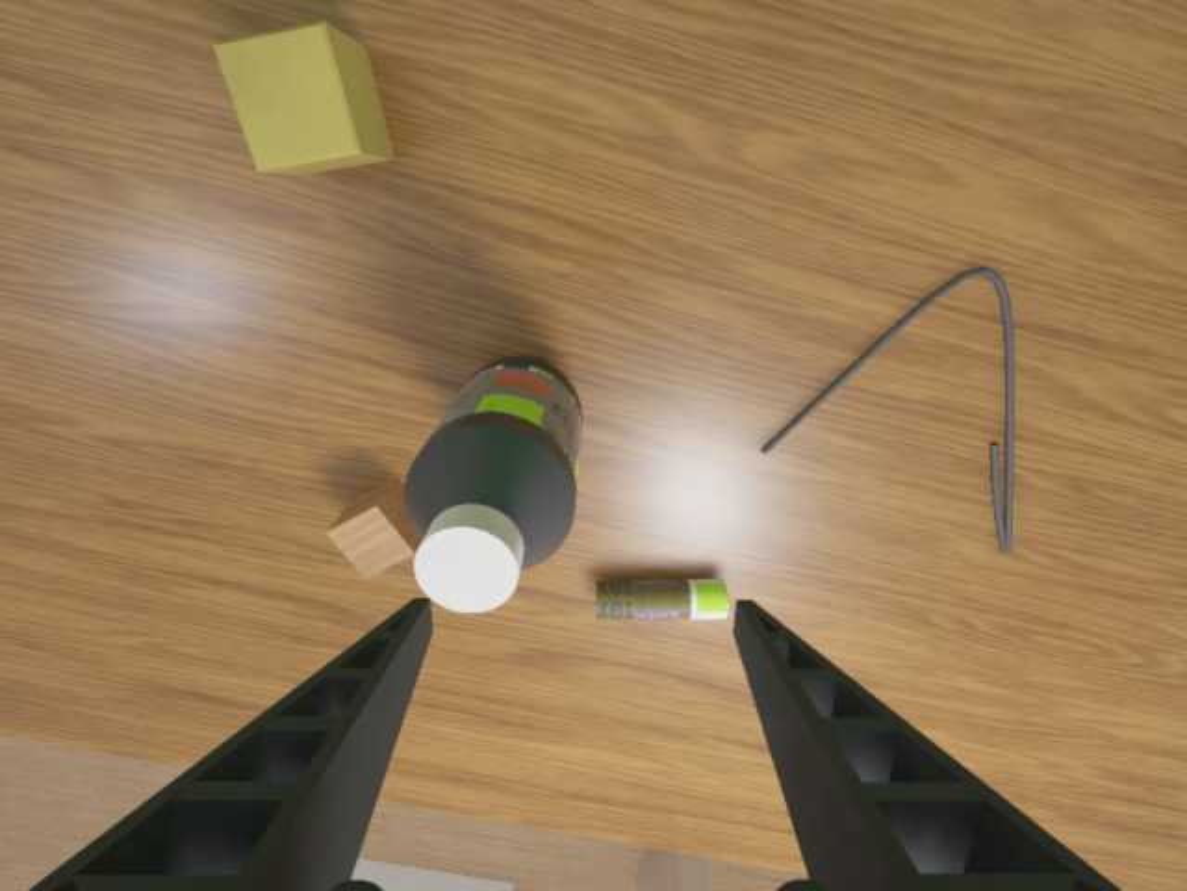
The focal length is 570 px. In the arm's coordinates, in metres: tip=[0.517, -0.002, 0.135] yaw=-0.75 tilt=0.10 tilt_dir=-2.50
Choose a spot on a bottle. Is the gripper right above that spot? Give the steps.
Bottle: at (496, 483)
Going straight down, the gripper lands at: (592, 366)
Gap right in the picture ≈ -0.029 m
Gap up in the picture ≈ -0.008 m
Picture right, in the arm's axes = (cos(yaw), sin(yaw)) = (cos(-0.75), sin(-0.75)) = (0.732, -0.682)
Picture up, in the arm's axes = (-sin(yaw), cos(yaw)) = (0.682, 0.732)
Move = gap right × picture right + gap up × picture up = -0.029 × (0.732, -0.682) + (-0.008) × (0.682, 0.732) = (-0.027, 0.014) m
Target = tip + move = (0.517, -0.002) + (-0.027, 0.014) = (0.490, 0.012) m
Distance to move = √((-0.027)² + 0.014²) = 0.030 m
Lined up (within 0.02 m)? 0.030 ≥ 0.02, so no
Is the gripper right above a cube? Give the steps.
Cube: at (305, 99)
Going straight down, the gripper lands at: (592, 366)
Gap right in the picture ≈ -0.099 m
Gap up in the picture ≈ 0.102 m
Picture right, in the arm's axes = (cos(yaw), sin(yaw)) = (cos(-0.75), sin(-0.75)) = (0.732, -0.682)
Picture up, in the arm's axes = (-sin(yaw), cos(yaw)) = (0.682, 0.732)
Move = gap right × picture right + gap up × picture up = -0.099 × (0.732, -0.682) + 0.102 × (0.682, 0.732) = (-0.003, 0.142) m
Target = tip + move = (0.517, -0.002) + (-0.003, 0.142) = (0.514, 0.140) m
Distance to move = √((-0.003)² + 0.142²) = 0.142 m
Lined up (within 0.02 m)? 0.142 ≥ 0.02, so no
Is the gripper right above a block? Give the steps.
Block: at (375, 529)
Going straight down, the gripper lands at: (592, 366)
Gap right in the picture ≈ -0.103 m
Gap up in the picture ≈ -0.074 m
Picture right, in the arm's axes = (cos(yaw), sin(yaw)) = (cos(-0.75), sin(-0.75)) = (0.732, -0.682)
Picture up, in the arm's axes = (-sin(yaw), cos(yaw)) = (0.682, 0.732)
Move = gap right × picture right + gap up × picture up = -0.103 × (0.732, -0.682) + (-0.074) × (0.682, 0.732) = (-0.126, 0.016) m
Target = tip + move = (0.517, -0.002) + (-0.126, 0.016) = (0.391, 0.014) m
Distance to move = √((-0.126)² + 0.016²) = 0.127 m
Lined up (within 0.02 m)? 0.127 ≥ 0.02, so no
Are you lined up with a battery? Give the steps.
Battery: at (663, 600)
Going straight down, the gripper lands at: (592, 366)
Gap right in the picture ≈ 0.039 m
Gap up in the picture ≈ -0.122 m
Picture right, in the arm's axes = (cos(yaw), sin(yaw)) = (cos(-0.75), sin(-0.75)) = (0.732, -0.682)
Picture up, in the arm's axes = (-sin(yaw), cos(yaw)) = (0.682, 0.732)
Move = gap right × picture right + gap up × picture up = 0.039 × (0.732, -0.682) + (-0.122) × (0.682, 0.732) = (-0.055, -0.116) m
Target = tip + move = (0.517, -0.002) + (-0.055, -0.116) = (0.462, -0.118) m
Distance to move = √((-0.055)² + (-0.116)²) = 0.128 m
Lined up (within 0.02 m)? 0.128 ≥ 0.02, so no
